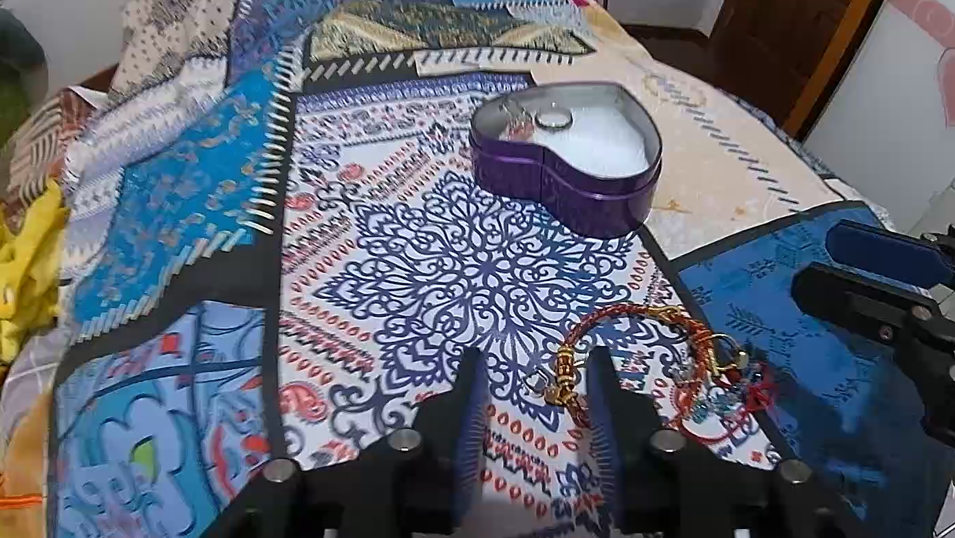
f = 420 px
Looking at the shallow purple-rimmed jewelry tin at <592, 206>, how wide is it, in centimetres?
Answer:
9.2 centimetres
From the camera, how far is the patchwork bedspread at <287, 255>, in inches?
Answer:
6.1 inches
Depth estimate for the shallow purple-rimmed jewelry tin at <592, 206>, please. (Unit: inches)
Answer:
7.5 inches
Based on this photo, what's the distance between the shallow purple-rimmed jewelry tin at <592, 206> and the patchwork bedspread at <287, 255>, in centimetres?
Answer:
13.5 centimetres
